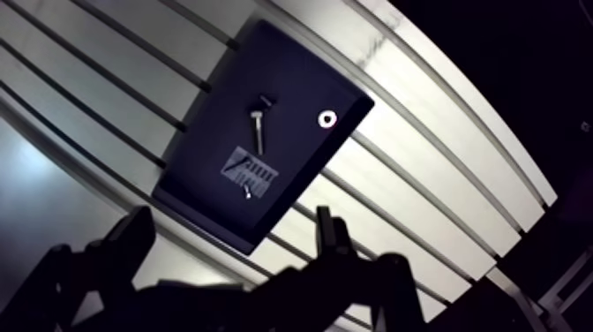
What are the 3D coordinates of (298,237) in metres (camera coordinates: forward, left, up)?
(0.386, -0.007, -0.072)

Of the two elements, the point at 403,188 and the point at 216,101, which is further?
the point at 403,188

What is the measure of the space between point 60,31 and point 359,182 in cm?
37.6

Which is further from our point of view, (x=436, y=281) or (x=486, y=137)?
(x=436, y=281)

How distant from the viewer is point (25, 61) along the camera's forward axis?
11.86 inches

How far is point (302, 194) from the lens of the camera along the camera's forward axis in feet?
1.191

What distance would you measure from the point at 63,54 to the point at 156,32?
12.3cm

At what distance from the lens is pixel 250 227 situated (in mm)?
373

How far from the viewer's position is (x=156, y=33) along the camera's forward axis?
0.293 metres

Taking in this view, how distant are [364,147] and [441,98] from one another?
0.097m

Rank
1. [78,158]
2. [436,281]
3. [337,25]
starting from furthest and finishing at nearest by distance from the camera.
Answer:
1. [436,281]
2. [78,158]
3. [337,25]

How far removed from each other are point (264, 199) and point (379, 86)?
0.167 m

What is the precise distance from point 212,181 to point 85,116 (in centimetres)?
16.9

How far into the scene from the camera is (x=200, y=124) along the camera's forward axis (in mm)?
324

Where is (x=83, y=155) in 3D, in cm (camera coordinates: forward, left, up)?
(34.8, 25.0, 2.3)

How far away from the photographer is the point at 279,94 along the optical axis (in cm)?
31.3

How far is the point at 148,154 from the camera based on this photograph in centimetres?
35.2

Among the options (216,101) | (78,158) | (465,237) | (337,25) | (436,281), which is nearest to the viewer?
(337,25)

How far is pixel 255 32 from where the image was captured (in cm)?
27.9

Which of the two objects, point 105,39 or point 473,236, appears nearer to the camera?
point 105,39

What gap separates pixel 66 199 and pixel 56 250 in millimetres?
306

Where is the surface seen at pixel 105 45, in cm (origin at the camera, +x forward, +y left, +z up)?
(29.6, 19.6, 13.6)

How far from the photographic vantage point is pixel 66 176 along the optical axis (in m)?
0.342
